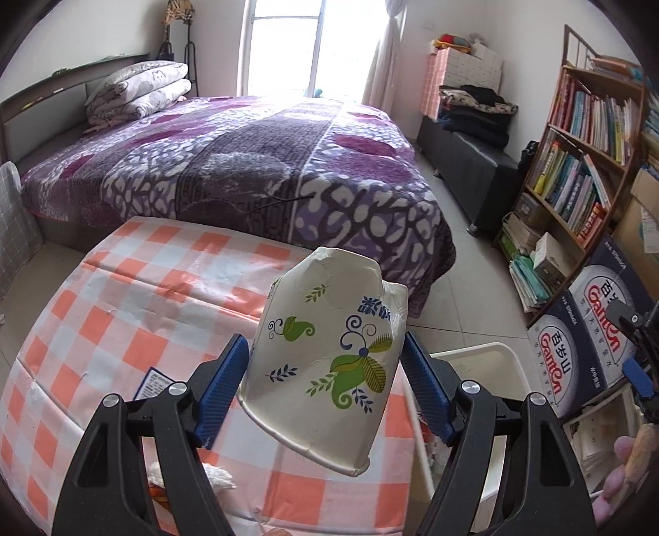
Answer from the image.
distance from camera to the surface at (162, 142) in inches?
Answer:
Around 22.1 in.
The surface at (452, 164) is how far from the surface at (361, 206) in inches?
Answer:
Around 47.3 in.
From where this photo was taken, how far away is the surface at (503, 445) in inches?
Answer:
Around 10.9 in.
